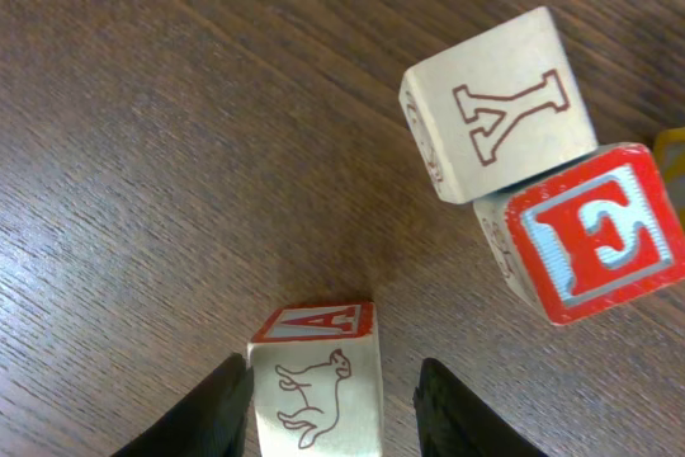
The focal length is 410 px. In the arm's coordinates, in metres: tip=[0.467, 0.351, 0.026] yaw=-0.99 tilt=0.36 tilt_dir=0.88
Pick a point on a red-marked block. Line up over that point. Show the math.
Red-marked block: pixel (584, 232)
Spot straight below the gripper: (330, 378)
Gap right in the image ~ 0.053 m
Gap up in the image ~ 0.035 m
Image right, in the arm's axes = (cos(yaw), sin(yaw)) = (cos(-0.99), sin(-0.99)) = (0.549, -0.836)
Image up, in the arm's axes = (-sin(yaw), cos(yaw)) = (0.836, 0.549)
Move = gap right * image right + gap up * image up = 0.053 * (0.549, -0.836) + 0.035 * (0.836, 0.549) = (0.058, -0.025) m
New position = tip + move = (0.467, 0.351) + (0.058, -0.025) = (0.525, 0.326) m
Length of the move = sqrt(0.058**2 + (-0.025)**2) = 0.063 m
Lined up to begin with (within 0.02 m)? 0.063 >= 0.02, so no
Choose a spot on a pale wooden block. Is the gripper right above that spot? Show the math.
Pale wooden block: pixel (491, 102)
Spot straight below the gripper: (330, 378)
Gap right in the image ~ 0.033 m
Gap up in the image ~ 0.061 m
Image right, in the arm's axes = (cos(yaw), sin(yaw)) = (cos(-0.99), sin(-0.99)) = (0.549, -0.836)
Image up, in the arm's axes = (-sin(yaw), cos(yaw)) = (0.836, 0.549)
Move = gap right * image right + gap up * image up = 0.033 * (0.549, -0.836) + 0.061 * (0.836, 0.549) = (0.069, 0.006) m
New position = tip + move = (0.467, 0.351) + (0.069, 0.006) = (0.536, 0.357) m
Length of the move = sqrt(0.069**2 + 0.006**2) = 0.069 m
Lined up (within 0.02 m)? 0.069 >= 0.02, so no
